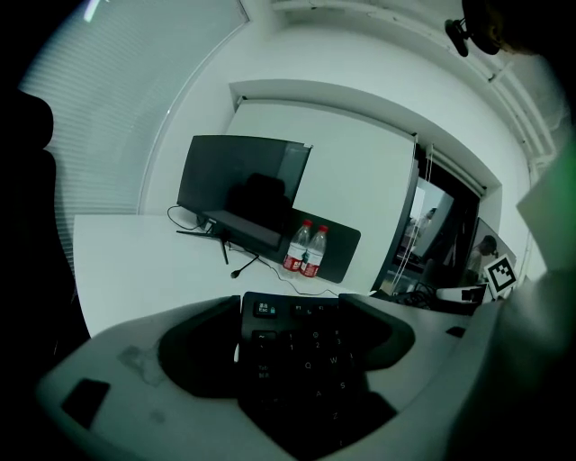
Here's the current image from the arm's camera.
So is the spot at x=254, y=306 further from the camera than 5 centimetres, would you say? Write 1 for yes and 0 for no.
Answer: 1
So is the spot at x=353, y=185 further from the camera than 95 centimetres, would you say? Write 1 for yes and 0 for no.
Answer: 0
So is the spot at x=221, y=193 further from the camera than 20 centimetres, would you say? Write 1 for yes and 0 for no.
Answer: 1
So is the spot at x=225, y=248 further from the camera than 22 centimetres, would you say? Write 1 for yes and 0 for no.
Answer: 1
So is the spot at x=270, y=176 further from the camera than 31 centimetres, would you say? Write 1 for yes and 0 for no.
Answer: 1
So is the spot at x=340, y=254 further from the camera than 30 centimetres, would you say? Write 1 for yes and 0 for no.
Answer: 1
